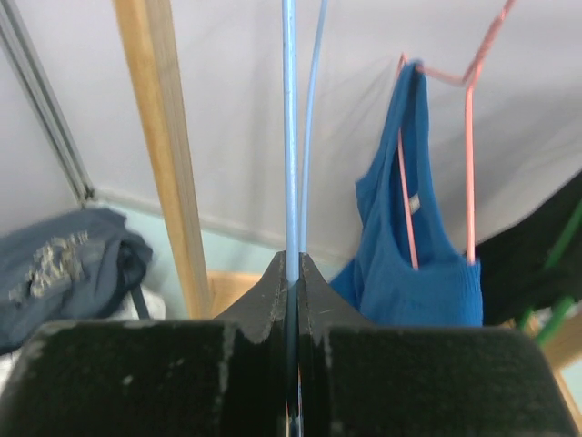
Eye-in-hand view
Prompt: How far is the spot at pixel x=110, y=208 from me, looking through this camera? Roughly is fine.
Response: approximately 70 cm

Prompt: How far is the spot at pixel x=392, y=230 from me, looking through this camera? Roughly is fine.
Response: approximately 34 cm

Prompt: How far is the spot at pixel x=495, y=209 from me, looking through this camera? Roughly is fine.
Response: approximately 56 cm

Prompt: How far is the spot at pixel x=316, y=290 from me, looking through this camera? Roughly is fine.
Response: approximately 10 cm

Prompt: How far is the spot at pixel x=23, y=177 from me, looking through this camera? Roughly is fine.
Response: approximately 64 cm

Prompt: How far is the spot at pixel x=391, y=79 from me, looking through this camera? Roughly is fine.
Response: approximately 46 cm

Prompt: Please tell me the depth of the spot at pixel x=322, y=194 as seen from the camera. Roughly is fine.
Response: approximately 62 cm

